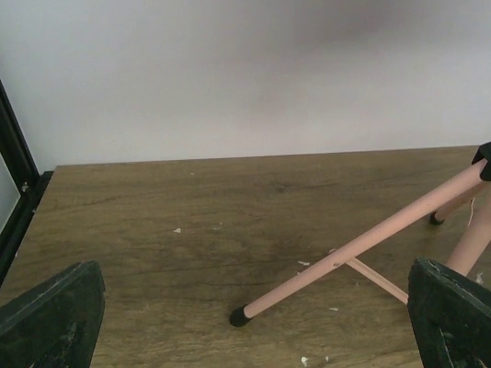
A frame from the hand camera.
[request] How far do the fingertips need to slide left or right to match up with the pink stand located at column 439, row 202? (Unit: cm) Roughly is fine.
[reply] right 14
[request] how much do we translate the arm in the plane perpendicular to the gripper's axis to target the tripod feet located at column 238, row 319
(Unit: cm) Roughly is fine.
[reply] left 2 and down 27
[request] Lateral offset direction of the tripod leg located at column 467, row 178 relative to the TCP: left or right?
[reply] right
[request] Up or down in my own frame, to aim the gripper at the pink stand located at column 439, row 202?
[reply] down
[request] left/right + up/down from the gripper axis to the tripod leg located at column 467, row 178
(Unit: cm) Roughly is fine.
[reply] right 16 and down 6
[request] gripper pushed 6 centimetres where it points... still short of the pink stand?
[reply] yes
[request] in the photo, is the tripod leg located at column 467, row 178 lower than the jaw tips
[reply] no
